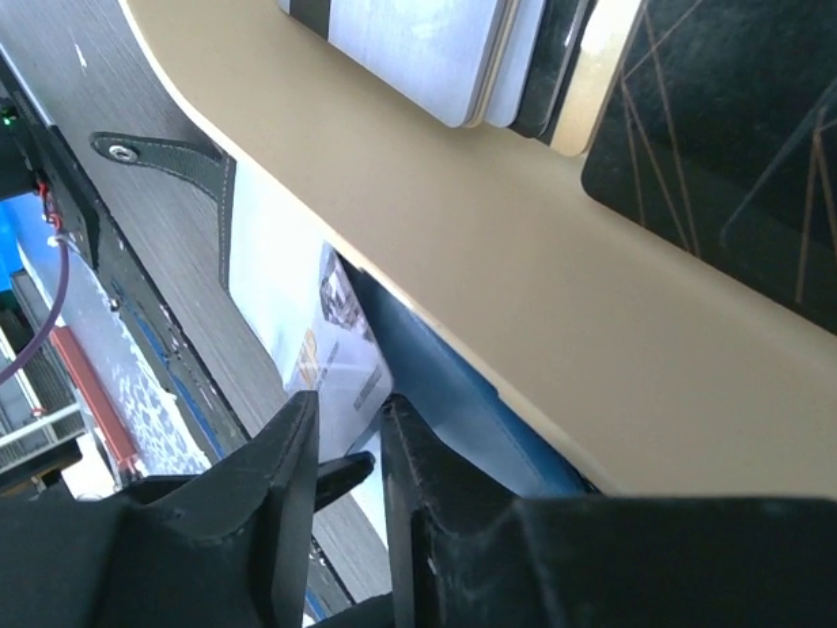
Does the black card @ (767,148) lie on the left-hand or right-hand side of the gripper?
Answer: right
